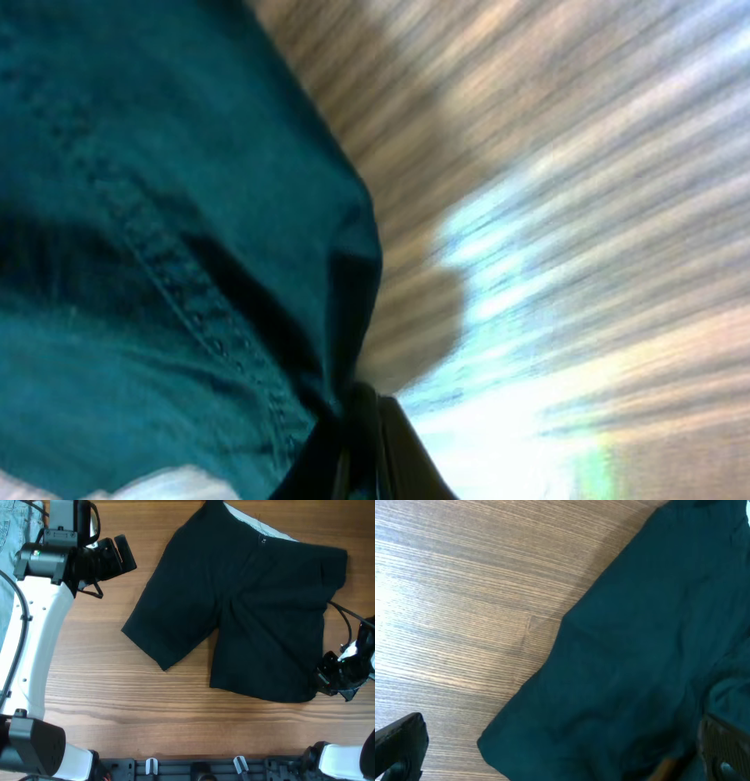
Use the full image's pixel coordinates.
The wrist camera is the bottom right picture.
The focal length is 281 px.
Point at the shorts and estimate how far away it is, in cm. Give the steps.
Pixel: (677, 645)
Opposite edges: (658, 509), (658, 764)
Apparent span = 764 - 509 = 255 px
Actual span ~ 33.5 cm
Distance from the camera = focal length * actual span / apparent span = 281 * 33.5 / 255 = 36.9 cm
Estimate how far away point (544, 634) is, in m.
0.332
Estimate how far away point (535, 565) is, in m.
0.333
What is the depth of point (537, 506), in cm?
33.6
